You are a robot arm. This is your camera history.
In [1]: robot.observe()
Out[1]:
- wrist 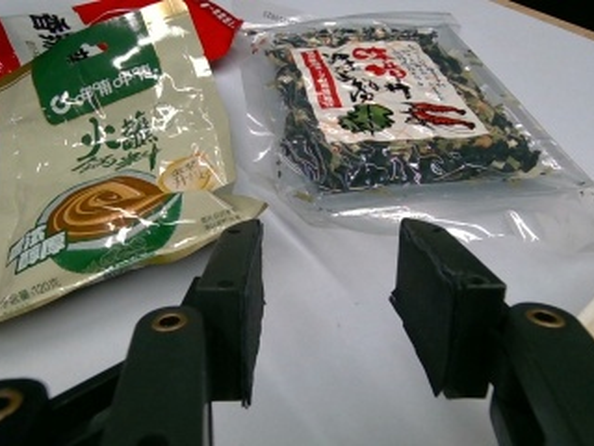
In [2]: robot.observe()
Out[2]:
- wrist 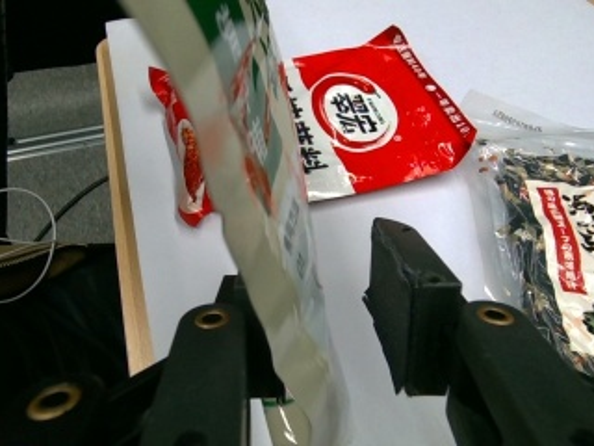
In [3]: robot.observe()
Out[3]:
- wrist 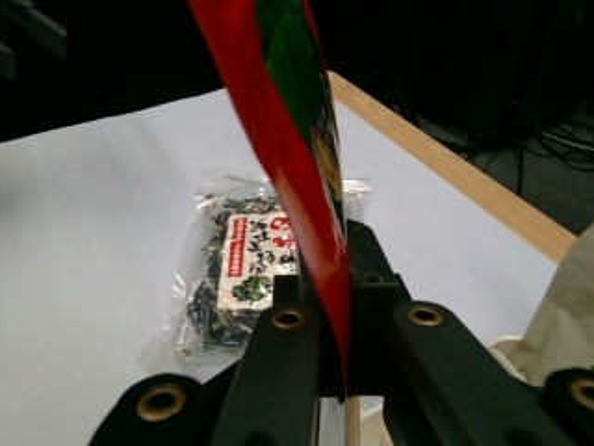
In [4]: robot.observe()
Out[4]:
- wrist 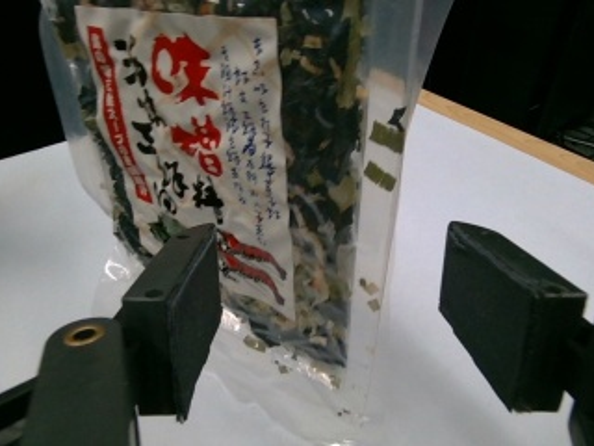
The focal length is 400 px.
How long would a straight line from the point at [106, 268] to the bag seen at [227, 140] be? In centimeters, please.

Approximately 23.4 cm.

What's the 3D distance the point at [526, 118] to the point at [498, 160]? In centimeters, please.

Best guess: 129.1 cm.

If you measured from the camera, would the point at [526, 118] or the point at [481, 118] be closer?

It's the point at [481, 118].

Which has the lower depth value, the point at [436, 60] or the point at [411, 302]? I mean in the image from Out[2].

It's the point at [411, 302].

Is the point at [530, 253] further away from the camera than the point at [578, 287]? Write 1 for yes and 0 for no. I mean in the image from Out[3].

1

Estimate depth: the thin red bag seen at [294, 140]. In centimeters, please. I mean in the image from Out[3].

The depth is 6.3 cm.

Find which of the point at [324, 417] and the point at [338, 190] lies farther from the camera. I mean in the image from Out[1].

the point at [338, 190]

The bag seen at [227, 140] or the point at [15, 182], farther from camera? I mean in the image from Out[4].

The point at [15, 182] is more distant.

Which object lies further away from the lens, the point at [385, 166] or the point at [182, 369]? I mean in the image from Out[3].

the point at [385, 166]

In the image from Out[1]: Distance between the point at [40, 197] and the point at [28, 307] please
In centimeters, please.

Best guess: 6.6 cm.

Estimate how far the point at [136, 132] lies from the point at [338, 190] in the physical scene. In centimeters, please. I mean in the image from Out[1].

Estimated: 11.5 cm.

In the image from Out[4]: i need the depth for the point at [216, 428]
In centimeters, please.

The point at [216, 428] sits about 22.3 cm away.

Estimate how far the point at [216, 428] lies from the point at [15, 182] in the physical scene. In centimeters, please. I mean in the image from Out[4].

I get 36.3 cm.

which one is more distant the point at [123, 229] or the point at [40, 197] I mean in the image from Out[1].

The point at [40, 197] is more distant.

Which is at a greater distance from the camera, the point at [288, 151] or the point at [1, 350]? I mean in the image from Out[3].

My answer is the point at [1, 350].

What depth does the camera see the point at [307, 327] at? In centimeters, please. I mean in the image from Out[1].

Estimated at 16.7 cm.

